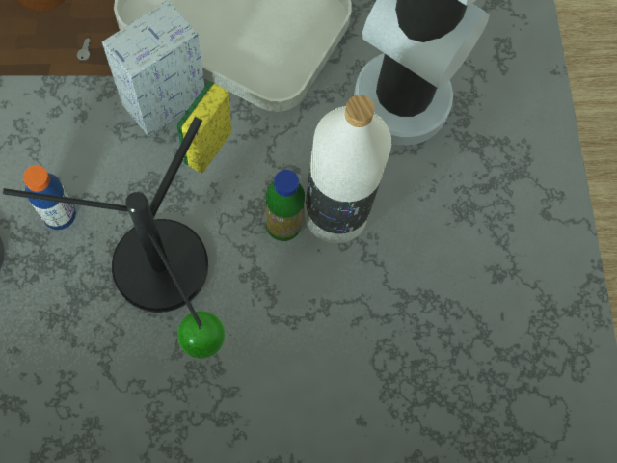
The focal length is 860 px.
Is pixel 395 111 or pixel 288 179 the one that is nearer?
pixel 288 179

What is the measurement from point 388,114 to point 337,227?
0.649 ft

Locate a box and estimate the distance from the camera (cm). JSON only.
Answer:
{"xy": [156, 67], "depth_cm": 107.5}

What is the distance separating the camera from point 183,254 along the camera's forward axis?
114.4 cm

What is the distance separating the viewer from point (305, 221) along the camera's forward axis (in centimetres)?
118.3

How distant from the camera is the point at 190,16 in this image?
50.32 inches

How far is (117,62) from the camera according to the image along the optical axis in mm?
1068

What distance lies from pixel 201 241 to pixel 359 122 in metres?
0.349

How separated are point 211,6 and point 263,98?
19.0 cm

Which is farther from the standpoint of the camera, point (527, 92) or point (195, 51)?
point (527, 92)

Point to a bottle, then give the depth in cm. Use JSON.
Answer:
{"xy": [284, 206], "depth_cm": 106.2}

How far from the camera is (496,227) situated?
1.195 metres

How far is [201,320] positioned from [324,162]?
23.4 cm

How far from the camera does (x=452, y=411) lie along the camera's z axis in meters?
1.107

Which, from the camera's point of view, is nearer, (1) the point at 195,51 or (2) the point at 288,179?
(2) the point at 288,179

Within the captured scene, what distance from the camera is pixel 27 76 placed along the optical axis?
4.057ft

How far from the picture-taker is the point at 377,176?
3.234ft

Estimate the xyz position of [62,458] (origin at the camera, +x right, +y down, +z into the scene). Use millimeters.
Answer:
(-308, 284, 1061)

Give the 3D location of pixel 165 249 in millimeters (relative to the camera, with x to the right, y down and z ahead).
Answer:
(-192, 24, 1145)
